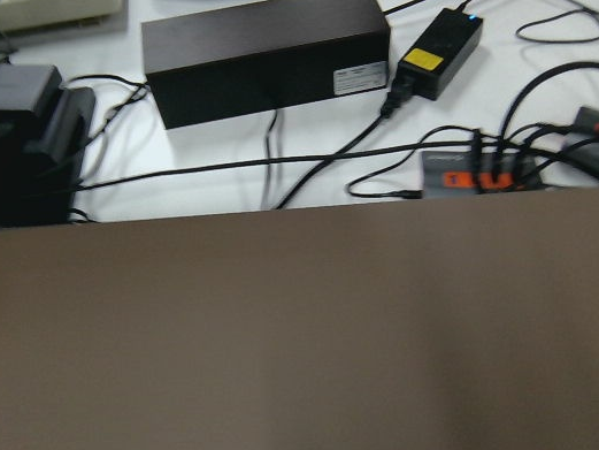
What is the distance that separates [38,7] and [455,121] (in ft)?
1.433

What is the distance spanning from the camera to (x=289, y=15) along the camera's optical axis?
1.547ft

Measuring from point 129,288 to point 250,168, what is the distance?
17.3 cm

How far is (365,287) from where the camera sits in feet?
1.129

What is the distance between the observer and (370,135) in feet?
1.540

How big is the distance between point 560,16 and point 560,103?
0.154 meters

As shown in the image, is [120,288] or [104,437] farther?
[120,288]

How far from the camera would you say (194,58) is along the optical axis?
0.438 metres

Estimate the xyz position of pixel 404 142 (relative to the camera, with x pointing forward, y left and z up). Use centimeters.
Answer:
(46.2, -8.9, 7.1)

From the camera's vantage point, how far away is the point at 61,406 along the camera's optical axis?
268 millimetres

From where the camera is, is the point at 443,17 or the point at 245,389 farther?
the point at 443,17

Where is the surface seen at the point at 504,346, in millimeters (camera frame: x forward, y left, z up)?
(318, -120, -72)

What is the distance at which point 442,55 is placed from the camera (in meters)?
0.479

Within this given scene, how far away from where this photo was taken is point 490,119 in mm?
477

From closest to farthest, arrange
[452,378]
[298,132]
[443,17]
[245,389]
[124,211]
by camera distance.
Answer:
1. [245,389]
2. [452,378]
3. [124,211]
4. [298,132]
5. [443,17]

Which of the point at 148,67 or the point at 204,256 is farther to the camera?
the point at 148,67

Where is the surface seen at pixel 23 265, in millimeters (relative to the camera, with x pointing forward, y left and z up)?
(305, 160, -23)

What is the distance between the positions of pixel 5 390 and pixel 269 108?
0.316 metres

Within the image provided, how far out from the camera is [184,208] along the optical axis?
16.61 inches

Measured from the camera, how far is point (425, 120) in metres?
0.475

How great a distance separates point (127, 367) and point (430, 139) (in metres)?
0.312

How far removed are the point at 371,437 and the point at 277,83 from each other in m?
0.304

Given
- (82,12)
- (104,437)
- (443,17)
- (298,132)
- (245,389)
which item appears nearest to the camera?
(104,437)
